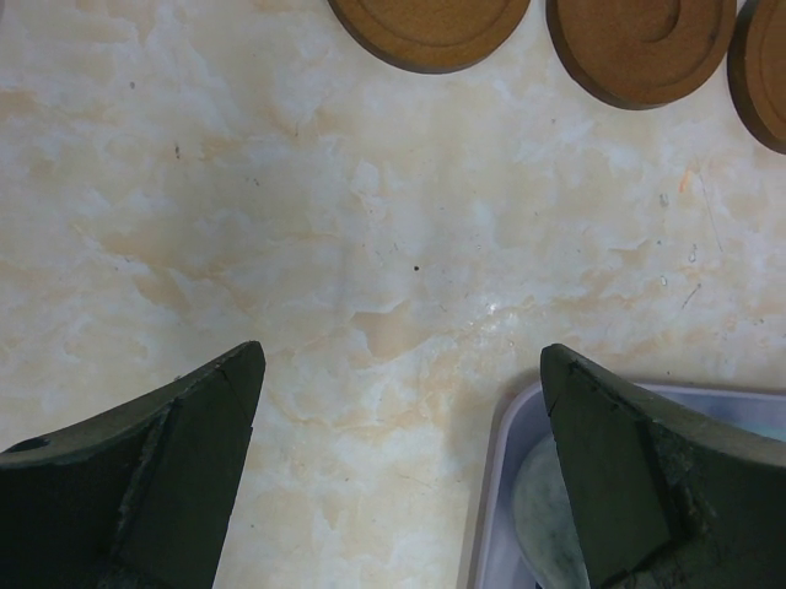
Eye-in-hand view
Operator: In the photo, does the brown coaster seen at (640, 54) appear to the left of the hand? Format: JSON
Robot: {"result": false}
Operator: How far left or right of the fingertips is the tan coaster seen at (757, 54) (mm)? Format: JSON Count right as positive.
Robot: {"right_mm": 200}
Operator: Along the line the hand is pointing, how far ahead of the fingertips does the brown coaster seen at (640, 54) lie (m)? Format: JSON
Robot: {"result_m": 0.186}
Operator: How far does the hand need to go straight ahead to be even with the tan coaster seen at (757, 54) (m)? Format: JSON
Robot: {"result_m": 0.198}
